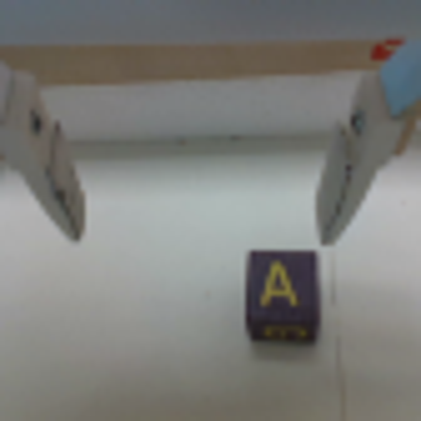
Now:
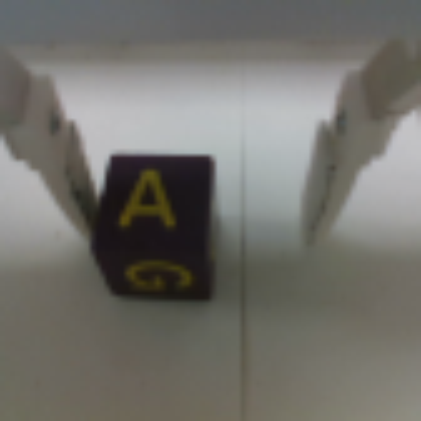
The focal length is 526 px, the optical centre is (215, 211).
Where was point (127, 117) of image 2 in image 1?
[243, 202]
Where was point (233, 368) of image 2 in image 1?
[333, 388]
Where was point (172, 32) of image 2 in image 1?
[270, 131]
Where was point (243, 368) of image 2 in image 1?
[339, 388]
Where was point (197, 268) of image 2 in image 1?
[310, 327]
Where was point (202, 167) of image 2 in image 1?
[310, 261]
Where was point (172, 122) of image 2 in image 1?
[276, 205]
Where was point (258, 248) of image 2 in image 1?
[344, 303]
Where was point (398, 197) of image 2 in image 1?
out of view
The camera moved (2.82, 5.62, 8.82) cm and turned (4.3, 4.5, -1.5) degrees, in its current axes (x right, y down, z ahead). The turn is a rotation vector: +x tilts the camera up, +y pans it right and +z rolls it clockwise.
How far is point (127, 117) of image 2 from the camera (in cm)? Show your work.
Match in image 1: (243, 202)
Lens distortion: small
Corrected for the turn = (243, 202) rotated by (-4.3, -4.5, 1.5) degrees = (201, 242)
Shift in y = 242 − 117 = 125 px
Pixels from centre = 242 − 211 = 31 px
Depth = (focal length × move down − pixels from centre × move ahead) / shift = (526 × 5.62 − 31 × 8.82) / 125 = (2956.12 − 273.42) / 125 = 2682.7 / 125 = 21.5 cm
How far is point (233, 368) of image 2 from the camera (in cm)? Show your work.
Match in image 1: (333, 388)
Lens distortion: small
Corrected for the turn = (333, 388) rotated by (-4.3, -4.5, 1.5) degrees = (288, 433)
Shift in y = 433 − 368 = 65 px
Pixels from centre = 433 − 211 = 222 px
Depth = (focal length × move down − pixels from centre × move ahead) / shift = (526 × 5.62 − 222 × 8.82) / 65 = (2956.12 − 1958.04) / 65 = 998.08 / 65 = 15.4 cm
